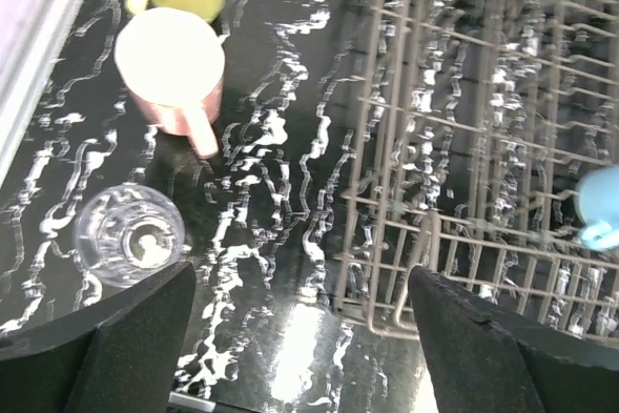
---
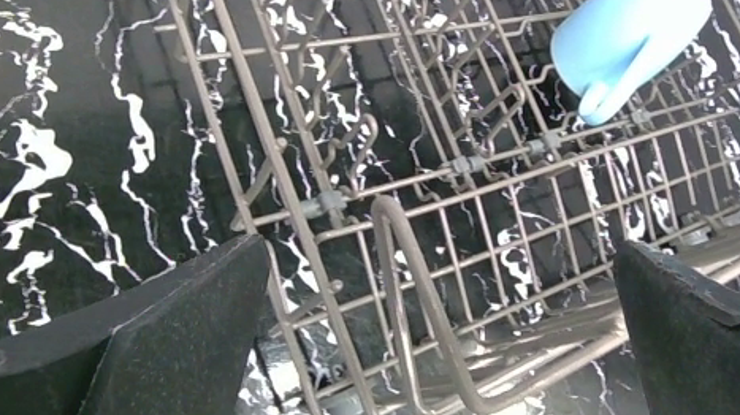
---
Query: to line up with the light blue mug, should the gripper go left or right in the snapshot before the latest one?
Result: Right
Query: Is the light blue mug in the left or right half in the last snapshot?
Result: Right
